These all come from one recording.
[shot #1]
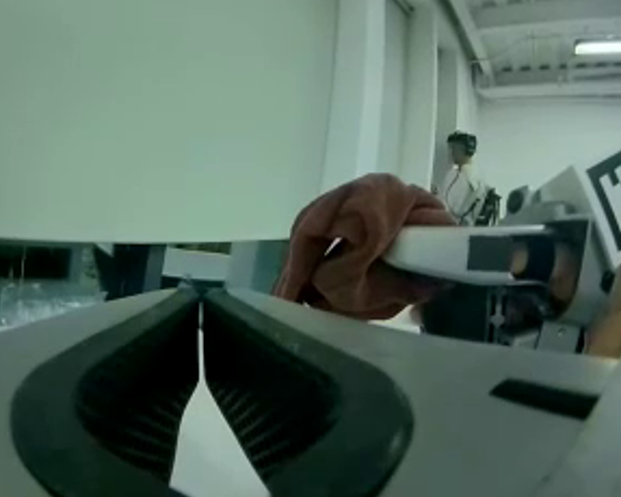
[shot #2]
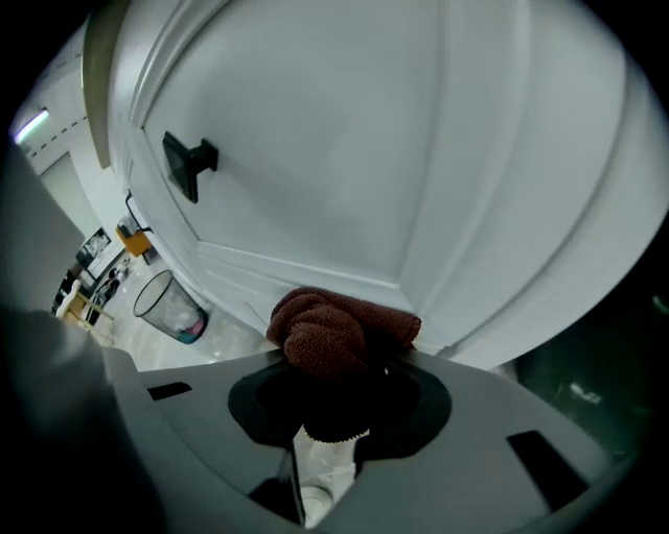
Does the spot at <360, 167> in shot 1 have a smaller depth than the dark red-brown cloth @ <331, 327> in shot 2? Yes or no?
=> No.
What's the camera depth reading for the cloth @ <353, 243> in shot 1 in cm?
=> 20.6 centimeters.
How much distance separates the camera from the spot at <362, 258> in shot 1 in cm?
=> 20.1 centimeters.
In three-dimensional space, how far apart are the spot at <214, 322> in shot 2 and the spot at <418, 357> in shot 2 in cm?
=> 79.3 centimeters.
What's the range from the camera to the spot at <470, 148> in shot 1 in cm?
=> 233.5 centimeters.
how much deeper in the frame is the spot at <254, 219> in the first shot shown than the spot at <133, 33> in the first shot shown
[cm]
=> 55.1 centimeters.
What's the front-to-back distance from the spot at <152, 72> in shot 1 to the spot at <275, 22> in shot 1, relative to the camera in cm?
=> 30.8 centimeters.
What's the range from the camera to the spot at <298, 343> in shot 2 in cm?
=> 7.5 centimeters.
